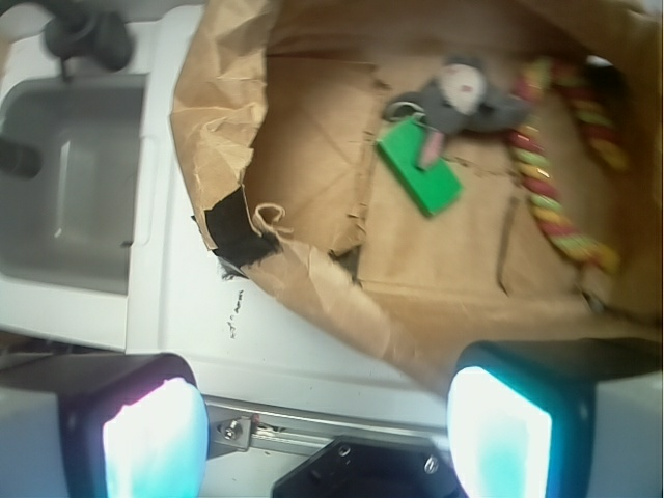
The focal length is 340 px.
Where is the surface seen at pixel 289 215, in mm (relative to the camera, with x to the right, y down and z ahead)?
(-18, -28, 244)

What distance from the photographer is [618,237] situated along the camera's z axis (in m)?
0.21

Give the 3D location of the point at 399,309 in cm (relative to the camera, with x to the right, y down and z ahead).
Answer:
(5.7, 3.8, 23.1)

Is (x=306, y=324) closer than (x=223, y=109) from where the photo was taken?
No

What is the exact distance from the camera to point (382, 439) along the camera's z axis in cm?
23.9

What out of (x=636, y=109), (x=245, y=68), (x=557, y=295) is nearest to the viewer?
(x=245, y=68)

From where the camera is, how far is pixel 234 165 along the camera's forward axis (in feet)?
0.42

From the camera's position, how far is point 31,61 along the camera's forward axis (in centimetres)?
29.0

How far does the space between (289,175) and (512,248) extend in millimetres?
163

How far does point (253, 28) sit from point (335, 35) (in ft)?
0.38

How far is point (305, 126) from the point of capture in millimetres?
243

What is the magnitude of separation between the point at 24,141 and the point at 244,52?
1.004 feet

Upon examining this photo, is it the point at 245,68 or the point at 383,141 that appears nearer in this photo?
the point at 245,68

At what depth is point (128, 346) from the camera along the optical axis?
258mm

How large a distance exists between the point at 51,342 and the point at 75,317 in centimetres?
3.6

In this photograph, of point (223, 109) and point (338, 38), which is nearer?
point (223, 109)

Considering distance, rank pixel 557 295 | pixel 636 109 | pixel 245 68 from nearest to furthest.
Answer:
pixel 245 68 < pixel 636 109 < pixel 557 295

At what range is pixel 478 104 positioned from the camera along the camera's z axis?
201 millimetres

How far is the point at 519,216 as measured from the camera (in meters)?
0.23

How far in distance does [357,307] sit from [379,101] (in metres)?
0.17

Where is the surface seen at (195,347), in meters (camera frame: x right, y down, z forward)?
(-0.090, 0.069, 0.254)

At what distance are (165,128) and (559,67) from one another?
11.05 inches

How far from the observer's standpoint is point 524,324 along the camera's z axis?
8.65 inches
